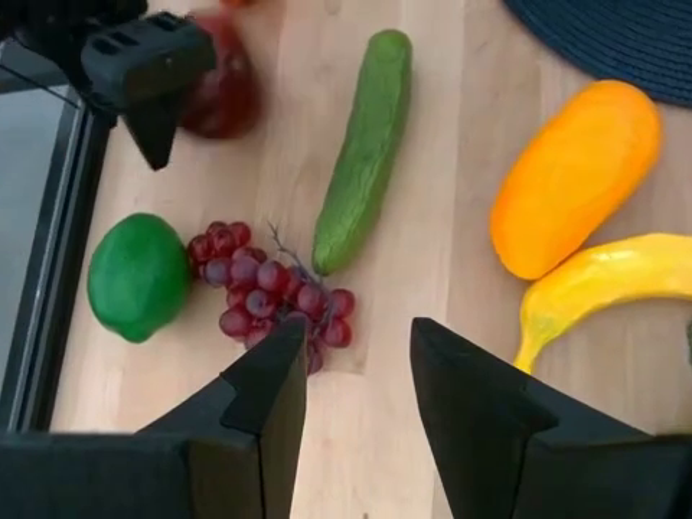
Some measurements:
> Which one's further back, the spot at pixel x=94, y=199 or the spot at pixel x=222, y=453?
spot at pixel x=94, y=199
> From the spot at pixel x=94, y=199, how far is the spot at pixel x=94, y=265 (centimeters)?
11.9
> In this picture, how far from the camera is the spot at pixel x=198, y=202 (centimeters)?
35.6
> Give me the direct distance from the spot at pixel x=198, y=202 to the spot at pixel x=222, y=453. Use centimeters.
33.4
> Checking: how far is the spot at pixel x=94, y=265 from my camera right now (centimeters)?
29.6
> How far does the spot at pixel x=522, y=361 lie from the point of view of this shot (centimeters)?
25.4
